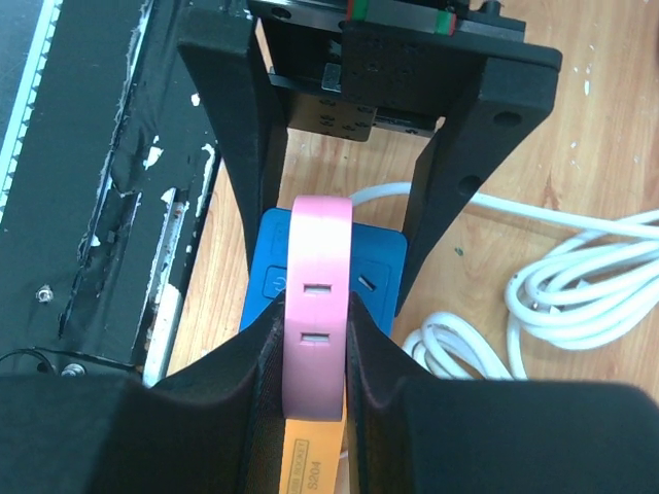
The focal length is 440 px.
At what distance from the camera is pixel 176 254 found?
27.1 centimetres

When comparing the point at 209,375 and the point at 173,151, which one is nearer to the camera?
the point at 209,375

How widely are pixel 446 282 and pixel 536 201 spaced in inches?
2.98

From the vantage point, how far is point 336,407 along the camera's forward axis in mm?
117

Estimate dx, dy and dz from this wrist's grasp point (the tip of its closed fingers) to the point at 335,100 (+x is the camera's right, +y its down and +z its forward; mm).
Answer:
(6, -74, 19)

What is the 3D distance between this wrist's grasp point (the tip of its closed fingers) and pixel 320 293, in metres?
0.035

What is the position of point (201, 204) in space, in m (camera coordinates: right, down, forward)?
(-0.078, -0.026, 0.272)

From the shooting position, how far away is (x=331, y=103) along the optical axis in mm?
170

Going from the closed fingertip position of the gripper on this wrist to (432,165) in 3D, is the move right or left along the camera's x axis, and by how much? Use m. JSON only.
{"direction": "right", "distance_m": 0.042}

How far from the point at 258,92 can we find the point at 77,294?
19.8 centimetres

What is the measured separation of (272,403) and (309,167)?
192 millimetres

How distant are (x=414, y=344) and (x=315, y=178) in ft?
0.375

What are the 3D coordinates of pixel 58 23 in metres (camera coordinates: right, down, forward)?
(-0.169, -0.140, 0.275)

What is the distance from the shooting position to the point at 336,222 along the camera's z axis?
11.9cm

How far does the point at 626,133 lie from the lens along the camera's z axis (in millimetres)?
271

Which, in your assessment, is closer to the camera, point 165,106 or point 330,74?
point 330,74

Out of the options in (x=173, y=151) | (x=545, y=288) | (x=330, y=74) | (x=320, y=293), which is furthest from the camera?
(x=173, y=151)

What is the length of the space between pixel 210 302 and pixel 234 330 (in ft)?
0.074

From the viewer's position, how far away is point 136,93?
0.898 feet

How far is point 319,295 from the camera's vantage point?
0.115 m

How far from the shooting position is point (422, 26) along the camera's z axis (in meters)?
0.117

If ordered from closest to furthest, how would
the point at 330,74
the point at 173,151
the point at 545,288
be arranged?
1. the point at 330,74
2. the point at 545,288
3. the point at 173,151

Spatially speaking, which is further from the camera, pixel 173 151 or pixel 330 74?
pixel 173 151

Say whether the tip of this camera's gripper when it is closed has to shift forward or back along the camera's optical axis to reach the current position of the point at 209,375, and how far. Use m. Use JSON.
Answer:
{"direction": "back", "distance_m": 0.069}

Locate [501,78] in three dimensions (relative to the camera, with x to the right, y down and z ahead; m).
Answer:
(0.046, -0.045, 0.117)

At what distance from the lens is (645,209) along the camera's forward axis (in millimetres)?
269

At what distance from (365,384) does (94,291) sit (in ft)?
0.799
